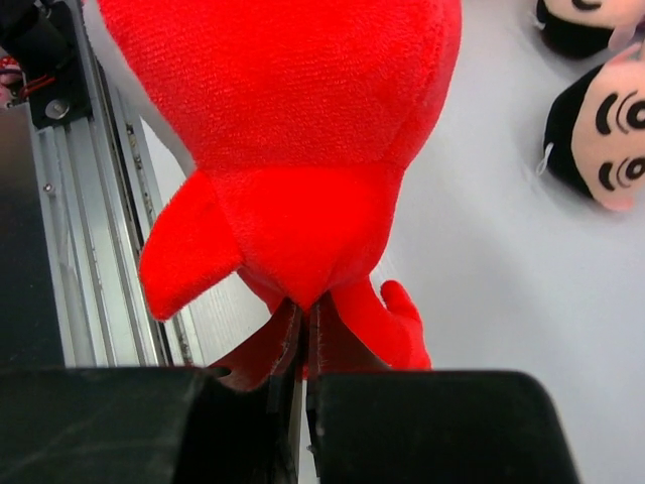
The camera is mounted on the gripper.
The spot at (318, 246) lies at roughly one hundred twenty-six millimetres from the camera.
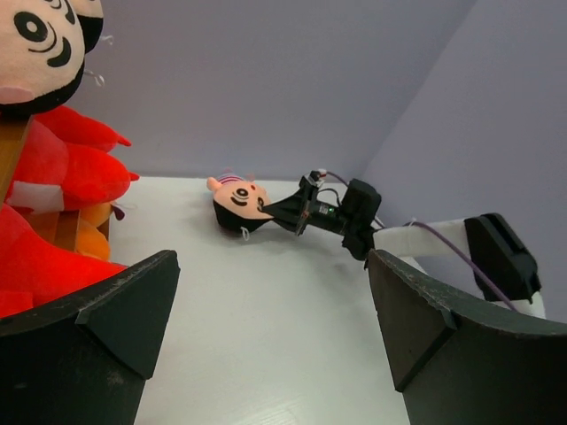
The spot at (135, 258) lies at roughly five hundred eighty-three millimetres from the camera.
